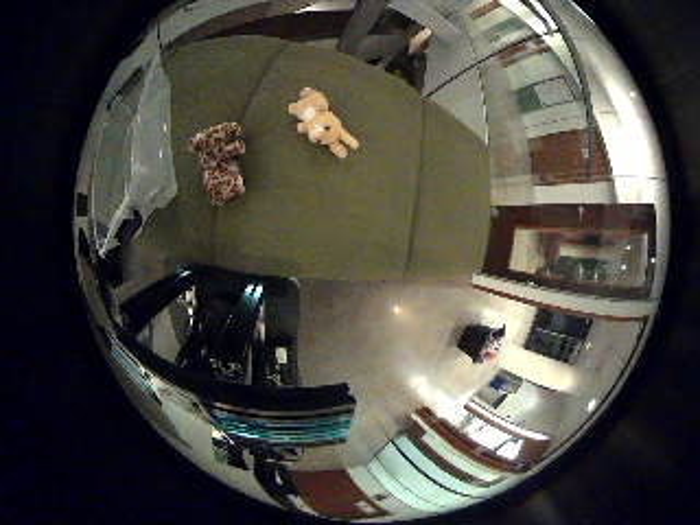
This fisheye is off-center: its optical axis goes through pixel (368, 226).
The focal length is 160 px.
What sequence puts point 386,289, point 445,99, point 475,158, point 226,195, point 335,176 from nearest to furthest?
point 226,195
point 335,176
point 475,158
point 386,289
point 445,99

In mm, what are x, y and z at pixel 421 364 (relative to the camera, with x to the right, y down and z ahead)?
(500, 1411, 1285)

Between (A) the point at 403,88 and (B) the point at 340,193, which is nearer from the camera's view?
(B) the point at 340,193

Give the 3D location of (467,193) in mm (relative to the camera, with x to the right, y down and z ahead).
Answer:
(440, -140, 684)

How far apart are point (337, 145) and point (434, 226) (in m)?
0.43

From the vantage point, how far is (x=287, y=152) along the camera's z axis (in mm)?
361

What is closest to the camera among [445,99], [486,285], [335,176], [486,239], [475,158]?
[335,176]

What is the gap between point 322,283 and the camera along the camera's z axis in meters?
0.91

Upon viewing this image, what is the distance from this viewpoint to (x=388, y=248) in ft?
1.65

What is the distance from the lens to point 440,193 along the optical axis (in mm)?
598

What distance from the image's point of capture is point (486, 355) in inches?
48.29

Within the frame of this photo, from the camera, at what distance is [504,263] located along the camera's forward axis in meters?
1.38

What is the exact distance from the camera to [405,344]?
1.18 meters

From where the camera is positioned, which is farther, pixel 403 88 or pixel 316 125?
pixel 403 88

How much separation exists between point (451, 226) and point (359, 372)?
1.30m

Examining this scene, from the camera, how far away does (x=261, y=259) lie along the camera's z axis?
0.35 metres

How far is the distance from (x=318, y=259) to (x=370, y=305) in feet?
2.58

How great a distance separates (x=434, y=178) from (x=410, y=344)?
1363mm

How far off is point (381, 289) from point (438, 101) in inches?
139.95

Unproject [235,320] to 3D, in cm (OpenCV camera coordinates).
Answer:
(-34.1, 24.1, 29.2)

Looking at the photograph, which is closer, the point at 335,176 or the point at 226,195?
the point at 226,195

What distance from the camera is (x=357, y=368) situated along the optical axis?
1000mm

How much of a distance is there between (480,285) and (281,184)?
188.7 centimetres
